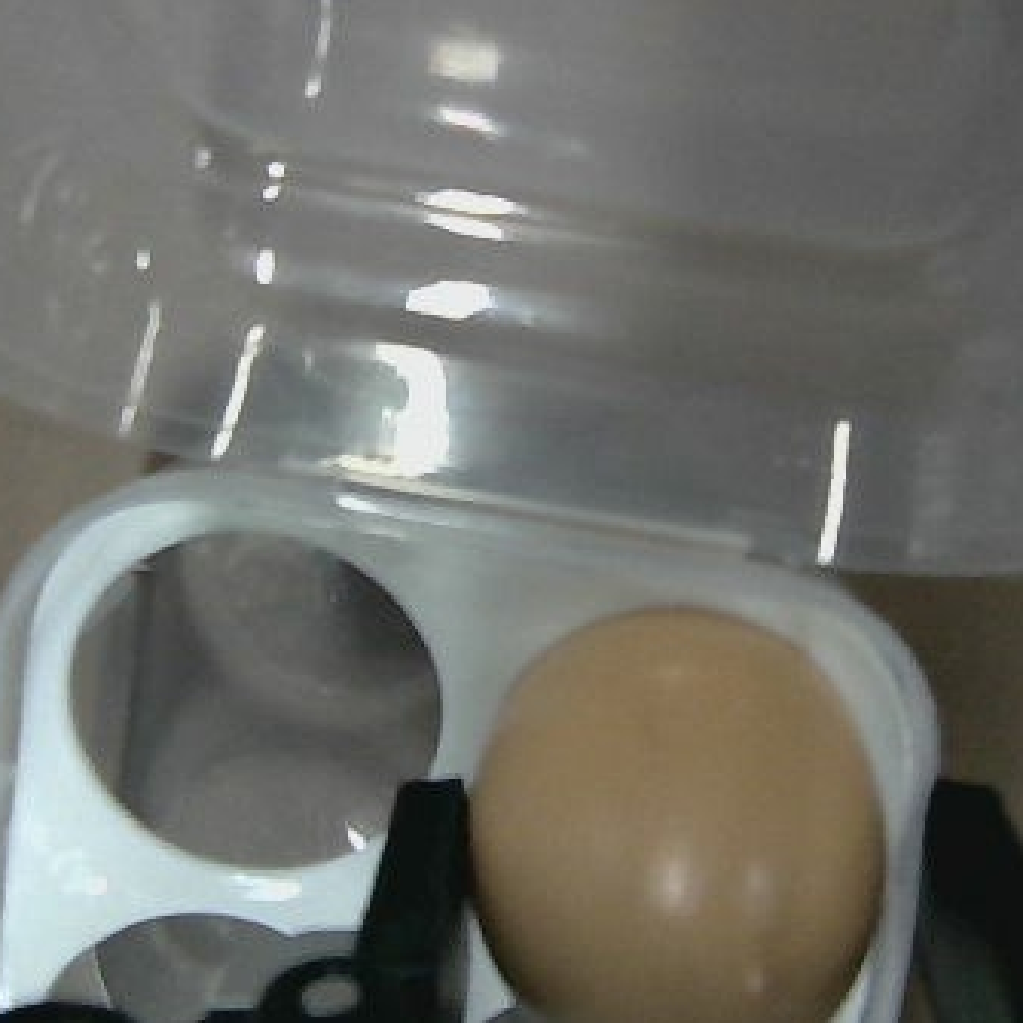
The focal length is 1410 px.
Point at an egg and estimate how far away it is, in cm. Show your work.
Pixel: (676, 847)
Edges: (474, 851), (884, 851)
Span in the image = 884 - 474 = 410 px
Actual span ≈ 3.9 cm
Depth = focal length * actual span / span in the image = 1410 * 3.9 / 410 = 13.4 cm
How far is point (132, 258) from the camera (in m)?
0.177
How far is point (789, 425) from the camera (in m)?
0.178
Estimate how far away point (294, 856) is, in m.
0.159
